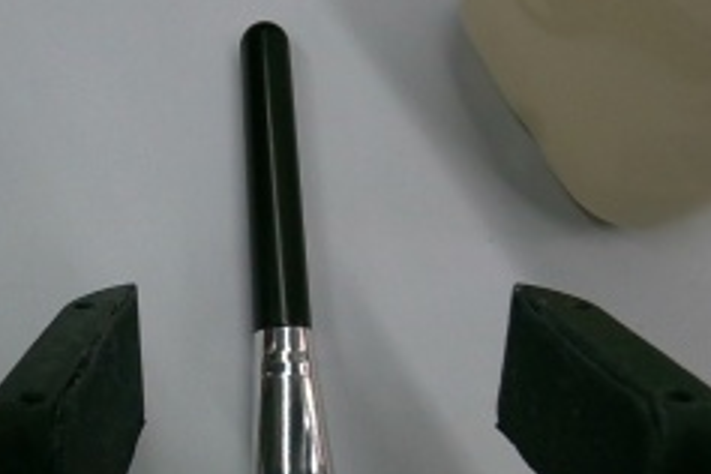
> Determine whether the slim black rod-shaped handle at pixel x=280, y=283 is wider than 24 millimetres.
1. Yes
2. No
2
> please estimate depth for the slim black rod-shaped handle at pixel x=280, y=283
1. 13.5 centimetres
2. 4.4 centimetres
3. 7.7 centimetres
1
